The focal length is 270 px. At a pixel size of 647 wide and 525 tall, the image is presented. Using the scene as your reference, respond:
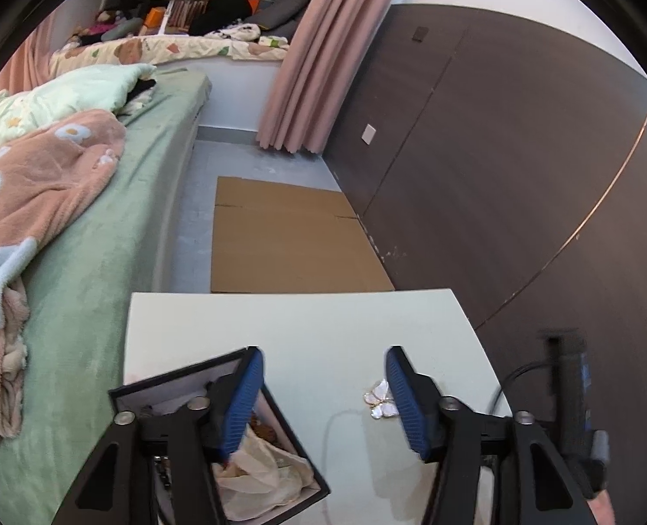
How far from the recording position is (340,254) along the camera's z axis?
3.518ft

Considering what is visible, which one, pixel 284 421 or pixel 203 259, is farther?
pixel 203 259

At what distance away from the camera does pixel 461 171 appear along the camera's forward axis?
29.64 inches

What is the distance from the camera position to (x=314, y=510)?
0.14 metres

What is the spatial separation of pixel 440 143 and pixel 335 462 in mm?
975

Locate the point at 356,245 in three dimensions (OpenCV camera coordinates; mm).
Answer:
(142, -75, 1149)

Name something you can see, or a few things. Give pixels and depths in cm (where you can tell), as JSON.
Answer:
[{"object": "dark panelled wall", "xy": [494, 176], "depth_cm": 64.1}, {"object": "crumpled clear bag", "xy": [260, 470]}, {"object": "black jewelry box", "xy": [178, 375], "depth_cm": 14.1}, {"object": "green bed", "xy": [82, 262]}, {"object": "pink blanket", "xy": [30, 189]}, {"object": "table", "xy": [321, 319], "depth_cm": 28.0}]

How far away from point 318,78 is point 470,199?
3.348 feet

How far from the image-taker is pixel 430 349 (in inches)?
11.89

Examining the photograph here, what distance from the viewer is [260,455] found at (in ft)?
0.41

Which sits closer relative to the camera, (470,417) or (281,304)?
(470,417)

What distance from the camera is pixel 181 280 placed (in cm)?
73.8

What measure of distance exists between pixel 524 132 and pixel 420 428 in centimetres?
82.9

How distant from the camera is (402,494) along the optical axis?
168mm

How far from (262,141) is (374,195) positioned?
73.6cm

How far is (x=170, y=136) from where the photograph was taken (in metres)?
0.48

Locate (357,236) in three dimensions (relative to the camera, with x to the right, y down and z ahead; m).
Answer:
(0.152, -0.116, 1.197)

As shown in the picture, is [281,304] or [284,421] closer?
[284,421]
